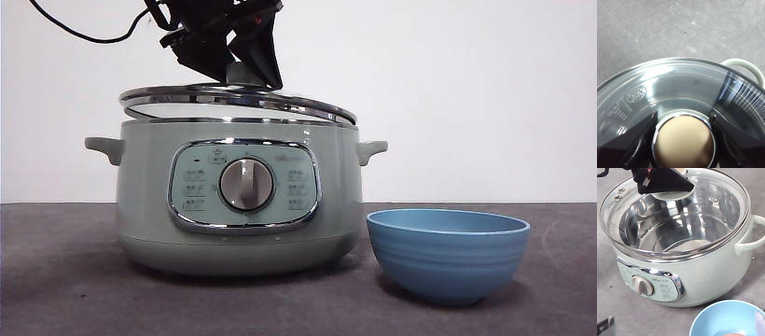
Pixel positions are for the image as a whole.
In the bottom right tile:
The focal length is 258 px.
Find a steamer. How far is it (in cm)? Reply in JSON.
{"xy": [706, 275], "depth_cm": 37.8}
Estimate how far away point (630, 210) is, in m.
0.460
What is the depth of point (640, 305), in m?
0.479
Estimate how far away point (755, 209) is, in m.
0.597
